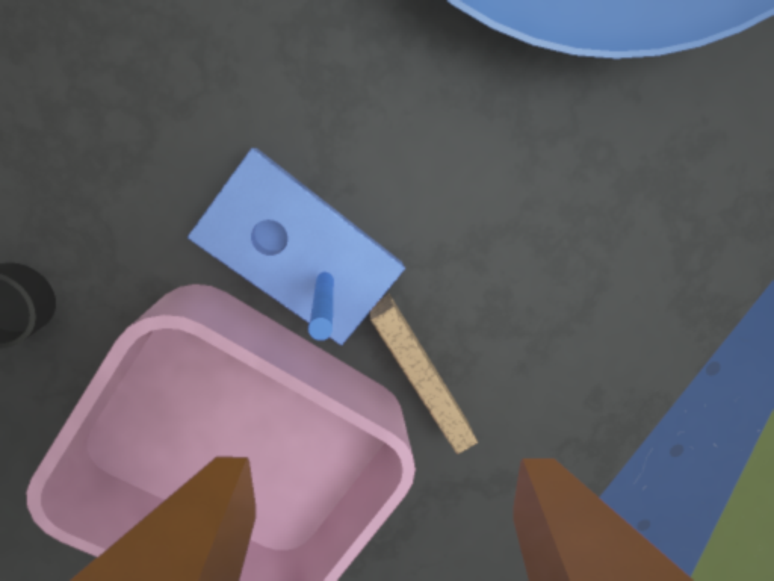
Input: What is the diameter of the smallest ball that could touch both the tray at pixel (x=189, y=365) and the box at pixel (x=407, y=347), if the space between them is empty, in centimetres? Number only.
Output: 1.3
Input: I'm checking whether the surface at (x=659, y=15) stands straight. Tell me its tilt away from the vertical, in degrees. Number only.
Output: 54
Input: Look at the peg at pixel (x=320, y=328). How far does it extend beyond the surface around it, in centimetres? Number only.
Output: 5.5
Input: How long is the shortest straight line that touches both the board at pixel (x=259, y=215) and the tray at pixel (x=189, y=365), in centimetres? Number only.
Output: 1.1
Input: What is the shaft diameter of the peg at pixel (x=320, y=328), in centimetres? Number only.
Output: 0.7
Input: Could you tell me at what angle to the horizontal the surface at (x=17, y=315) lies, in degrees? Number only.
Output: 0
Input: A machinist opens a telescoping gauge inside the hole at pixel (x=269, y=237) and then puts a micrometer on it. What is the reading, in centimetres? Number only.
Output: 1.4
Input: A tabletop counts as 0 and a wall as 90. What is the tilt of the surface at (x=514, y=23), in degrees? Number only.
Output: 46
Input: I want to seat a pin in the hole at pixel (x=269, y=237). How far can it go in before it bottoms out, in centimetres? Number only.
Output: 1.0
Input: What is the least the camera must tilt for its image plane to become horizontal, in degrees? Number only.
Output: 18
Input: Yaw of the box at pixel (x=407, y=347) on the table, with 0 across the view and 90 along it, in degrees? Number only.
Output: 60
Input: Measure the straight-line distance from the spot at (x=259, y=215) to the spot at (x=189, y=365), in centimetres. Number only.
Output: 7.6
